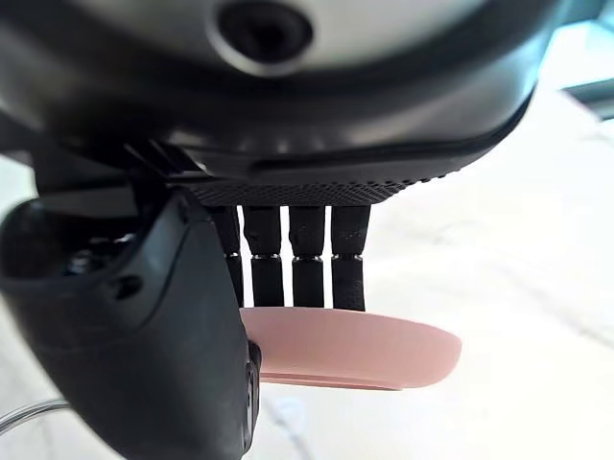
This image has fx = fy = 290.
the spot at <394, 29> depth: 41 millimeters.
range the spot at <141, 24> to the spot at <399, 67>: 37 millimeters.
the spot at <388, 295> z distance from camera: 472 millimeters.
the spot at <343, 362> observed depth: 119 millimeters.
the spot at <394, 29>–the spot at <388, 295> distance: 464 millimeters.
